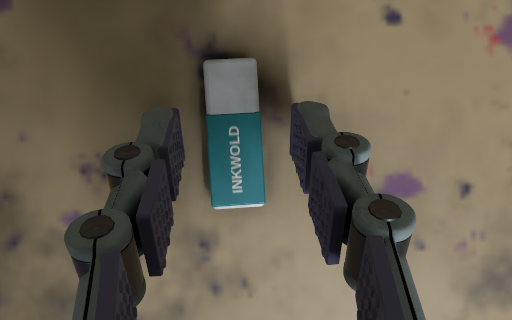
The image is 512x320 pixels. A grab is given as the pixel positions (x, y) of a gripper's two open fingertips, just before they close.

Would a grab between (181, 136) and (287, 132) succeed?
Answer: Yes

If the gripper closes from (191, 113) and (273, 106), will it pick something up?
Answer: Yes

